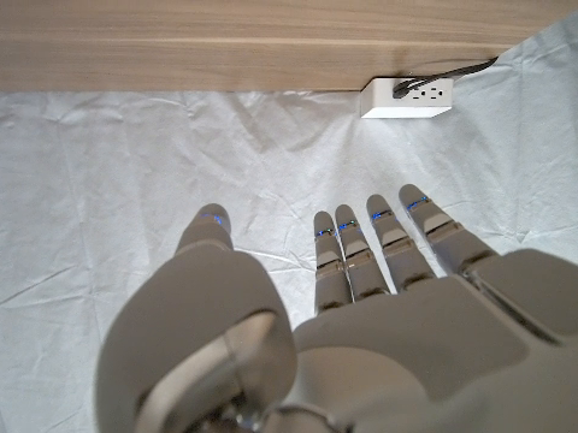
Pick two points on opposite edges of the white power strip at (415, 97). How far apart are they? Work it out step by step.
Real span: about 14.8 cm
Edge pixels: (360, 97), (450, 97)
Apparent span = 450 - 360 = 90 px
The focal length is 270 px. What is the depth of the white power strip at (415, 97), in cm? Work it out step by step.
Distance from the camera = focal length * real span / apparent span = 270 * 14.8 / 90 = 44.4 cm
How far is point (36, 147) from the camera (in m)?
0.47
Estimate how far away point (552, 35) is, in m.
0.45
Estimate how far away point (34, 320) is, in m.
0.50
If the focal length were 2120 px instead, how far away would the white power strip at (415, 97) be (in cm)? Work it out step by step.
Distance from the camera = focal length * real span / apparent span = 2120 * 14.8 / 90 = 348.6 cm
